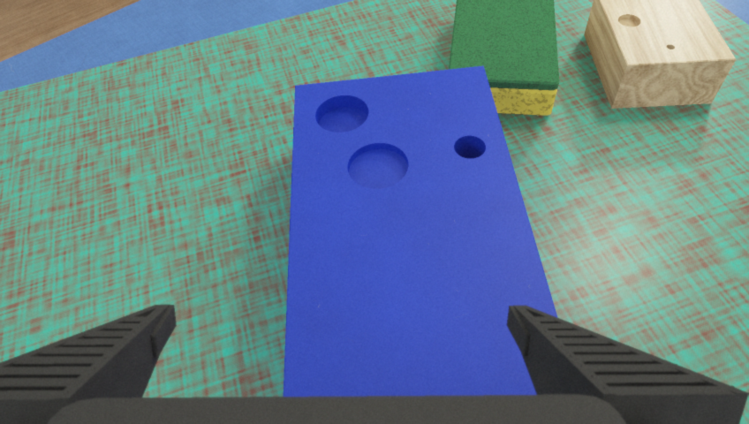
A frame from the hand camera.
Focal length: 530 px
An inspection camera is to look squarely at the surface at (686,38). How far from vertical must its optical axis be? 0 deg
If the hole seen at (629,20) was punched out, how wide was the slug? 1.3 cm
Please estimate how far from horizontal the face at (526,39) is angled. 0 deg
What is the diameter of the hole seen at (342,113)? 2.7 cm
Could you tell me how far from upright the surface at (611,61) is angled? 0 deg
